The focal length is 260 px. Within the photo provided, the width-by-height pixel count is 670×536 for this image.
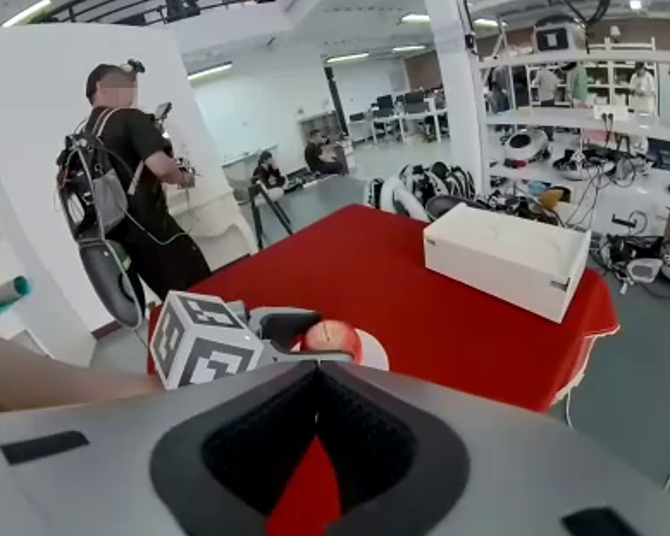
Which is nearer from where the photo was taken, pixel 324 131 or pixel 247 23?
pixel 247 23

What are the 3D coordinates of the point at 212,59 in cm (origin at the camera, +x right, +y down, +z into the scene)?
(-201.5, -339.6, 324.4)

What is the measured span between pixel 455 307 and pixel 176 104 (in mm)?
2210

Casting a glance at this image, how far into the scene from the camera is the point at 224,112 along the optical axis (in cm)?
375.3

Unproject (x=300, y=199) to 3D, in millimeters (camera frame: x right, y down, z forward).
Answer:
(-487, -972, 3571)

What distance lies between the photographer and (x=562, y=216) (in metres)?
1.672

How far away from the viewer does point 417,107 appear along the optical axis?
16.891 feet

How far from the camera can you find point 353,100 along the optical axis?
17.564ft

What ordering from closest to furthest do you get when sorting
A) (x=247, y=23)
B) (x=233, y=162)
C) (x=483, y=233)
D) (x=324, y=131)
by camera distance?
(x=483, y=233) → (x=247, y=23) → (x=233, y=162) → (x=324, y=131)

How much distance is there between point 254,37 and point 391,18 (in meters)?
2.870

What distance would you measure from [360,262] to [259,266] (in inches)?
10.88

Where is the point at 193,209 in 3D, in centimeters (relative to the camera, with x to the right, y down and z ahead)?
(-95.8, -38.4, 159.8)

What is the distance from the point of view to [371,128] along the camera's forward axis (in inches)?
231.72

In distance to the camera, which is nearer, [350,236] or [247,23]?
[350,236]

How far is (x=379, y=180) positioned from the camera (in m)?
2.136

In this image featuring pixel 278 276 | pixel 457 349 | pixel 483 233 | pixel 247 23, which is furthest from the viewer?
pixel 247 23

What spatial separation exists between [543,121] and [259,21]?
11.535 feet

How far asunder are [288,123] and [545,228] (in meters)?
4.811

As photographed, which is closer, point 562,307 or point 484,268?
point 562,307

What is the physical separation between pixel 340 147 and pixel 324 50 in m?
2.301

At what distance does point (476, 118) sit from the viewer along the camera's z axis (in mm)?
1708

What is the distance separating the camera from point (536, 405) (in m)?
0.237

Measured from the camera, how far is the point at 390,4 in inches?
117.20
